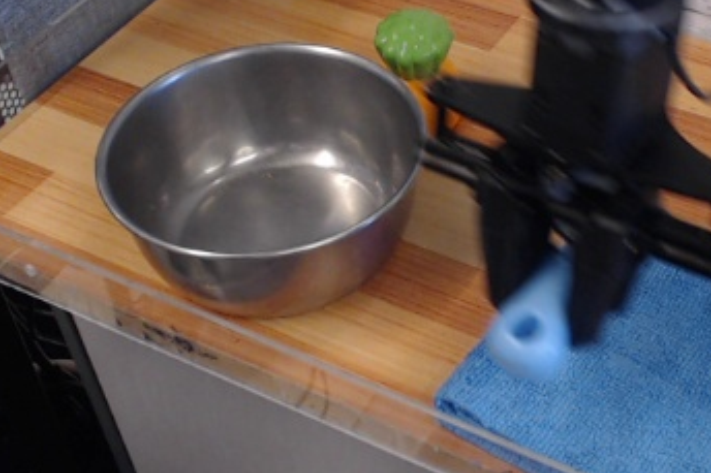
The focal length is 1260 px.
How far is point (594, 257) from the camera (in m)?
0.36
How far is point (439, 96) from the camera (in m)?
0.37
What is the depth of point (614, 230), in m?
0.36
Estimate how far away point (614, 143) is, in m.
0.35
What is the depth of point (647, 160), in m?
0.35
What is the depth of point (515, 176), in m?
0.37
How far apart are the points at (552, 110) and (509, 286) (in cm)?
6.5
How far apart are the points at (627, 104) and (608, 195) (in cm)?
3.5
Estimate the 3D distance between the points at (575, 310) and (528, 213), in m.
0.03
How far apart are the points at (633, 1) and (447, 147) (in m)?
0.09
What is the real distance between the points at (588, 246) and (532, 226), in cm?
3.1
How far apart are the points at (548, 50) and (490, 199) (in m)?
0.05
